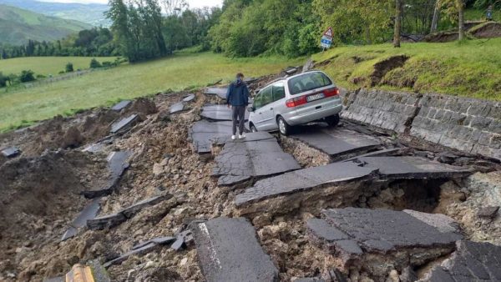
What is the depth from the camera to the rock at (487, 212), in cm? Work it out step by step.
Edge pixels: (477, 212), (498, 212)
Physical size across the view ≈ 33.3 cm
Size in the image = 498 - 477 = 21 px
Focal length ≈ 370 px
Distance from the camera = focal length · physical size / size in the image = 370 · 33.3 / 21 = 586.7 cm
